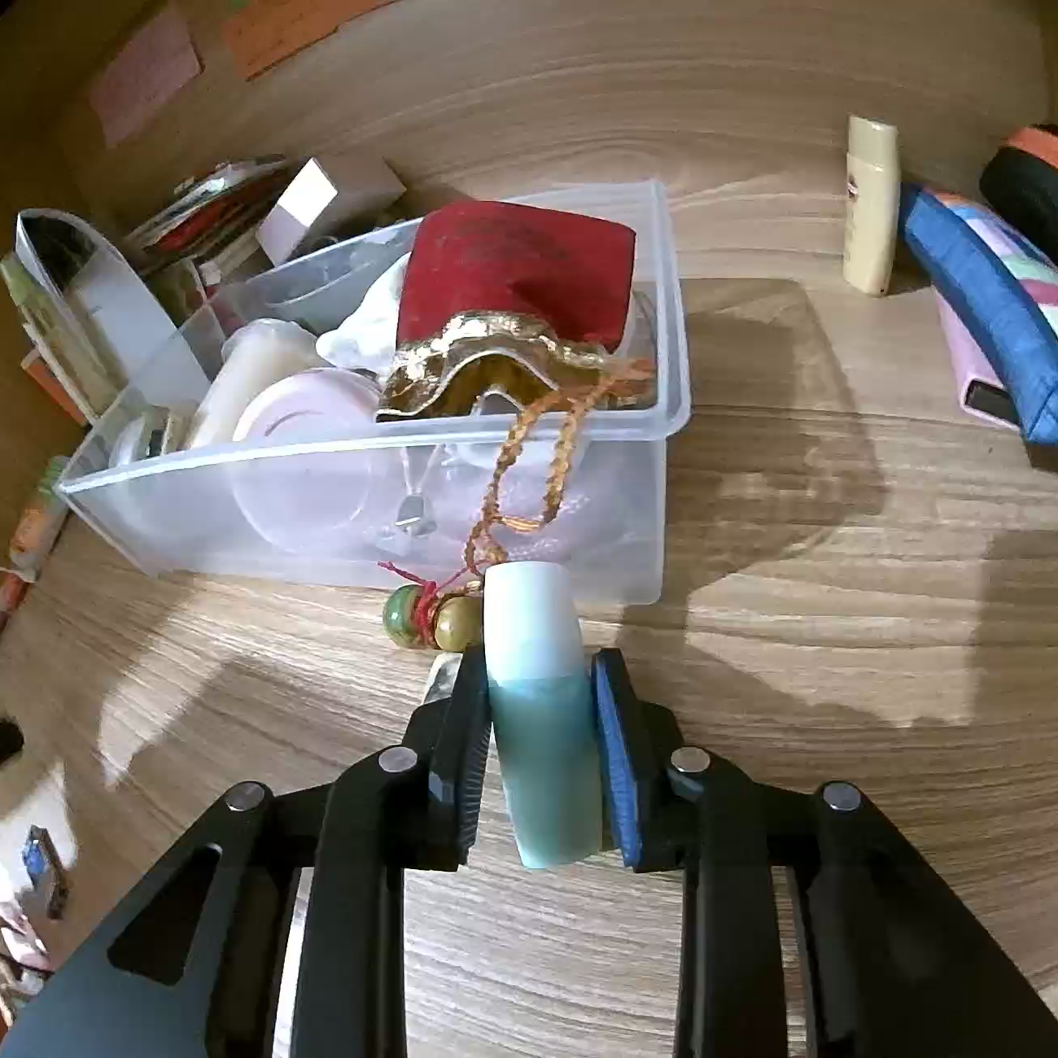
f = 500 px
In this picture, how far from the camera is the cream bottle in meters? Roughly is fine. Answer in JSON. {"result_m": 0.17}
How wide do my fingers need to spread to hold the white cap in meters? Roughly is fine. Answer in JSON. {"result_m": 0.02}
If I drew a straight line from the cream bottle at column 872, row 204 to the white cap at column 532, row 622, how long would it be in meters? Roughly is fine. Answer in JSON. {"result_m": 0.26}
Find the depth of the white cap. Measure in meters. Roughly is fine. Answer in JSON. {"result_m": 0.11}
